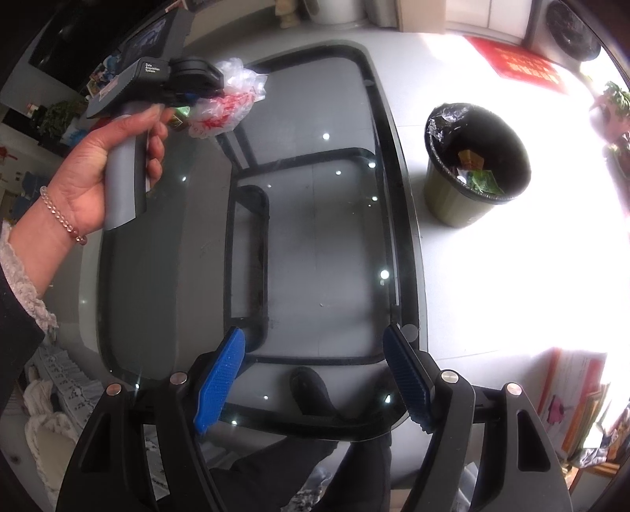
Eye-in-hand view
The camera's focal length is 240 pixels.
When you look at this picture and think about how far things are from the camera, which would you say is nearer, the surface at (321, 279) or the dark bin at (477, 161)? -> dark bin at (477, 161)
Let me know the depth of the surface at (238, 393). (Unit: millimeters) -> 731
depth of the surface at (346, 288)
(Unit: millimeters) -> 708
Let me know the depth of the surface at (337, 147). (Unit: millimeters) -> 774
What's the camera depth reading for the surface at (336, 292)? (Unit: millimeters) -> 715
